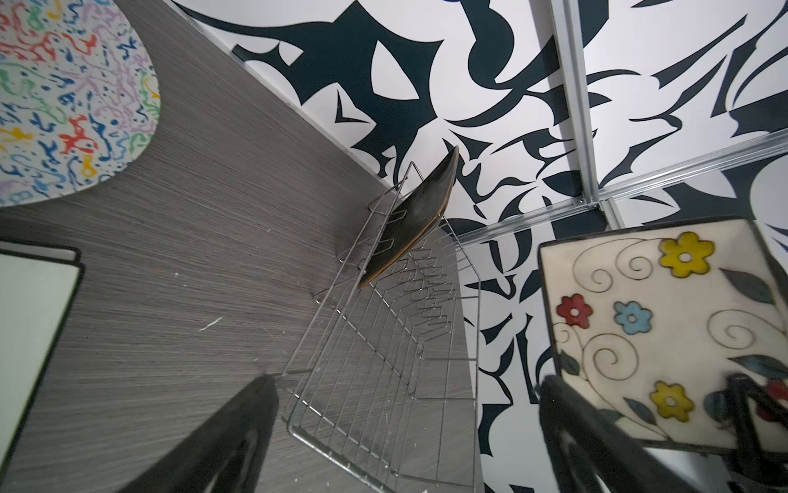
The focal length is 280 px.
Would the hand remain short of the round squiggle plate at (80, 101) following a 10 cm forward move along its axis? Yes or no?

Yes

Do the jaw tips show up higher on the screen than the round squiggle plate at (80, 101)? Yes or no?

No

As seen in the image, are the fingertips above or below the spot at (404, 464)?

Above

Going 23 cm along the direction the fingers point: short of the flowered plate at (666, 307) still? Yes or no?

No

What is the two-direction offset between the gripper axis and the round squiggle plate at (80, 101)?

27.6 cm left, 7.8 cm up

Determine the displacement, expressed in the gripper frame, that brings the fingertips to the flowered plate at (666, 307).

29.3 cm right, 11.4 cm down, 17.4 cm forward

